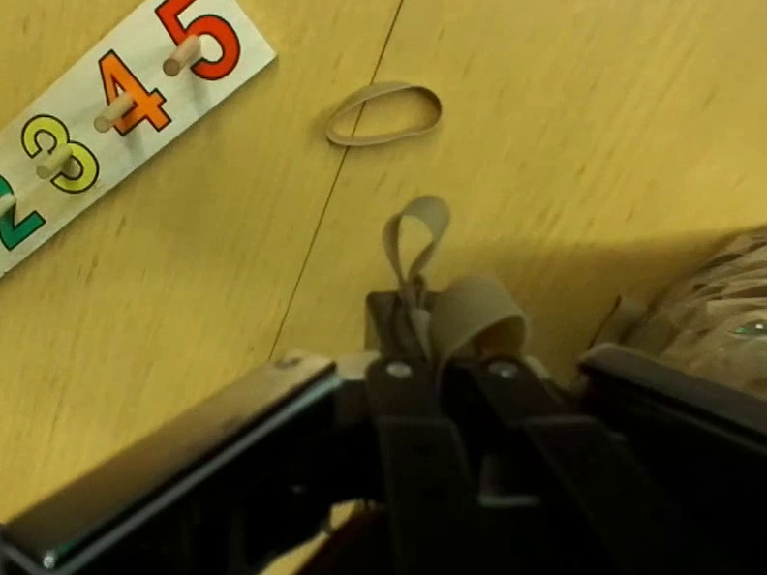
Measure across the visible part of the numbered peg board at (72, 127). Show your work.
Physical span ~ 5.2 cm
Edges: (44, 93), (117, 182)
Span in pixels = sqrt((117 - 44)**2 + (182 - 93)**2) = 115 px
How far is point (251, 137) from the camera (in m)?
0.341
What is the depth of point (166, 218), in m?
0.363
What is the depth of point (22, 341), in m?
0.403
